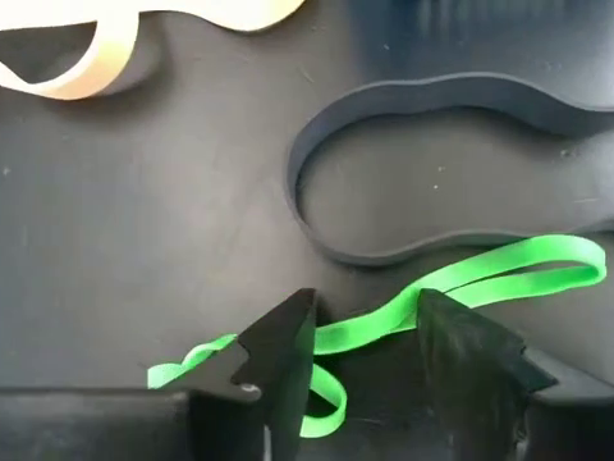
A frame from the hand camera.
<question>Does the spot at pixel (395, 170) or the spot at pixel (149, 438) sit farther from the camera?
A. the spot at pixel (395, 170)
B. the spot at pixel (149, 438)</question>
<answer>A</answer>
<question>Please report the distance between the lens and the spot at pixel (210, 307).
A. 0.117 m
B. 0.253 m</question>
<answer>A</answer>
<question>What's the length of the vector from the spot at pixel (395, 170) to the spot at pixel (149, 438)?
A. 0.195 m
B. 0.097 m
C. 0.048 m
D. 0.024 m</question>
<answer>B</answer>
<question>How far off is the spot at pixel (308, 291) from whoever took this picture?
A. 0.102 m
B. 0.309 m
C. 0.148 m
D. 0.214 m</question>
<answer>A</answer>
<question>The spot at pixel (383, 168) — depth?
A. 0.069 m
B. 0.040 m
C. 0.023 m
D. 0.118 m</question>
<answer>D</answer>
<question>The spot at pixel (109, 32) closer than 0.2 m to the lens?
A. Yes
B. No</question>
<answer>A</answer>
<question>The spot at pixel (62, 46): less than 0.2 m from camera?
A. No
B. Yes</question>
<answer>B</answer>
